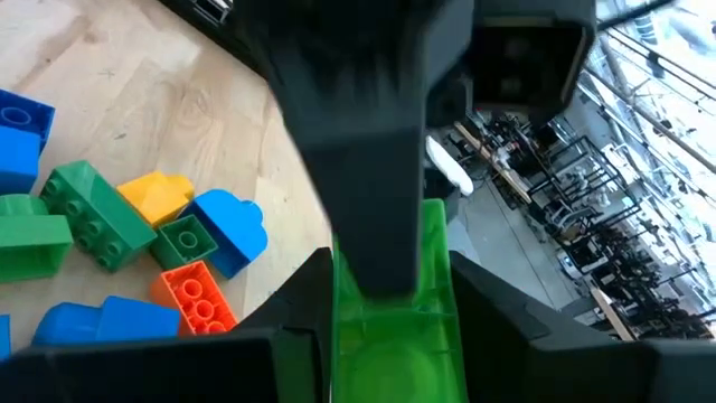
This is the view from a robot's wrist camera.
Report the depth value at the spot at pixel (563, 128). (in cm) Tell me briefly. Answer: Roughly 491 cm from the viewpoint.
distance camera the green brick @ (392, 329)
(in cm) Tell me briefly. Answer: 9 cm or so.
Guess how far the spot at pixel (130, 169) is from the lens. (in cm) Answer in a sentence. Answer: The spot at pixel (130, 169) sits about 28 cm away.
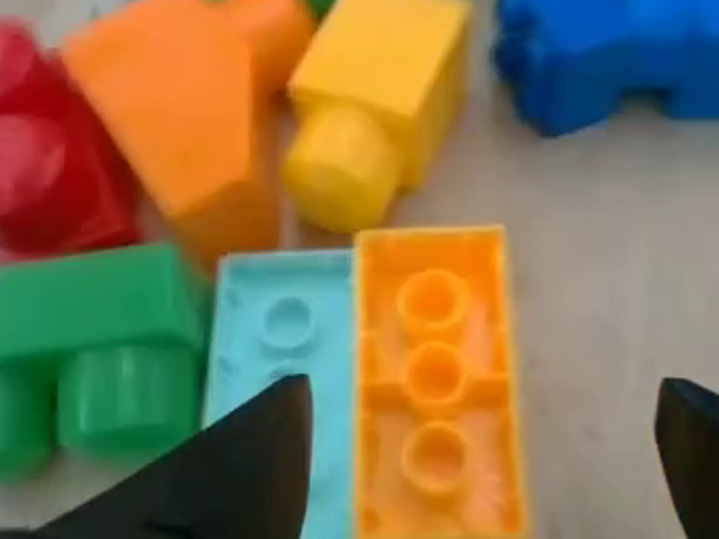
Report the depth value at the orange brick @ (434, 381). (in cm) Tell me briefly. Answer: Roughly 13 cm from the viewpoint.
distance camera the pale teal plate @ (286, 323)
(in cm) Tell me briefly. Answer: 15 cm or so.
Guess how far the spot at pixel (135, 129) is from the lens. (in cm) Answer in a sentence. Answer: The spot at pixel (135, 129) sits about 16 cm away.
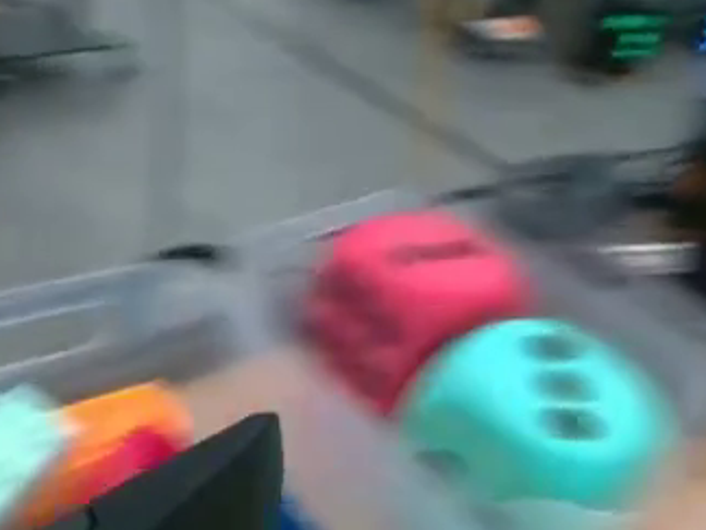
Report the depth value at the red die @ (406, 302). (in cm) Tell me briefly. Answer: Roughly 30 cm from the viewpoint.
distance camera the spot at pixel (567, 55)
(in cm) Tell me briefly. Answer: 414 cm or so.
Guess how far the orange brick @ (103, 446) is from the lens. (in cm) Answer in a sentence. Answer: The orange brick @ (103, 446) sits about 28 cm away.
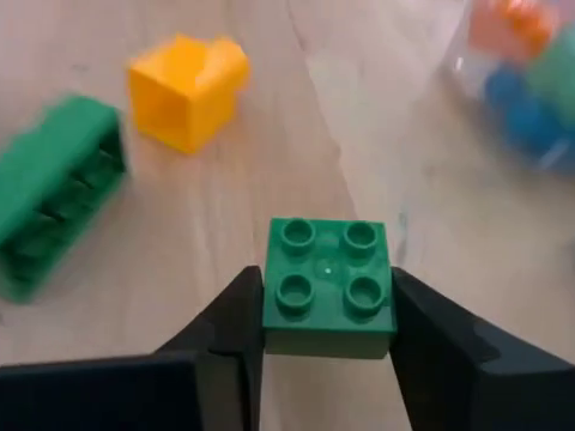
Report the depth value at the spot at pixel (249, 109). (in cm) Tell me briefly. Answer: Roughly 20 cm from the viewpoint.
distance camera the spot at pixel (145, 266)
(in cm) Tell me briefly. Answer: 13 cm or so.
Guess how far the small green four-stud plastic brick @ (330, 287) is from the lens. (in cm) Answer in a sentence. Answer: The small green four-stud plastic brick @ (330, 287) sits about 9 cm away.
